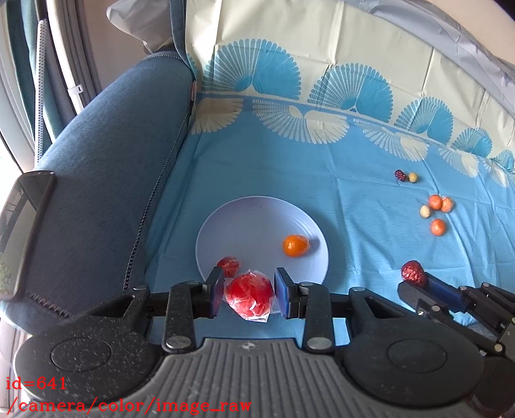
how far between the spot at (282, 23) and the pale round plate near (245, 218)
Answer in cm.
Looks like 49.2 centimetres.

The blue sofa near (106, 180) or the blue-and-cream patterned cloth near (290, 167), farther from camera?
The blue-and-cream patterned cloth, it's more distant.

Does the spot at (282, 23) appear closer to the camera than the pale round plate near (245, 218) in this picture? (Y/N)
N

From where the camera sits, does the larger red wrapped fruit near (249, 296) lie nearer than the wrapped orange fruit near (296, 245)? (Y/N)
Y

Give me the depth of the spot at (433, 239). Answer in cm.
Looks like 39.6 centimetres.

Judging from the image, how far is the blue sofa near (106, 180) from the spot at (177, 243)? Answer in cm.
My estimate is 14.2 centimetres.

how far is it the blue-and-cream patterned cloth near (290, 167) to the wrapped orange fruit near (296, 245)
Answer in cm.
I'd say 20.2 centimetres.

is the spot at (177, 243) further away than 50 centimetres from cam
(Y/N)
N

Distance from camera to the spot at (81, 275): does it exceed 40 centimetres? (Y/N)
N

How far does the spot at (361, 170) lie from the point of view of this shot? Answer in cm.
Its depth is about 49.7 centimetres.

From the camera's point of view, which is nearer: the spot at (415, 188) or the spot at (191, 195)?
That would be the spot at (191, 195).

